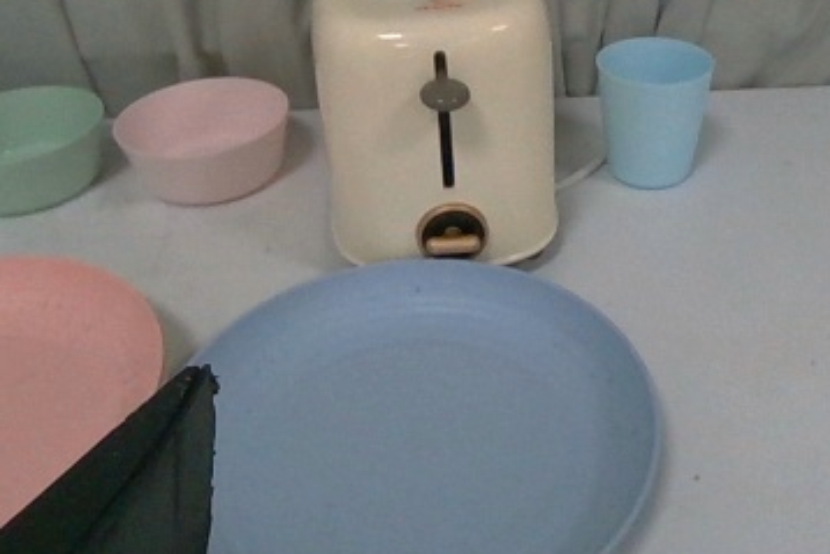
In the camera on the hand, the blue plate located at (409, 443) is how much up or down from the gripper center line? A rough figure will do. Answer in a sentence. I'd say 0.26 metres down.
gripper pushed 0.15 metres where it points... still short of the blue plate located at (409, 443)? Yes
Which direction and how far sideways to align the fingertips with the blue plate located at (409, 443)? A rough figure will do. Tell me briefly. About 0.04 metres to the left, I think.
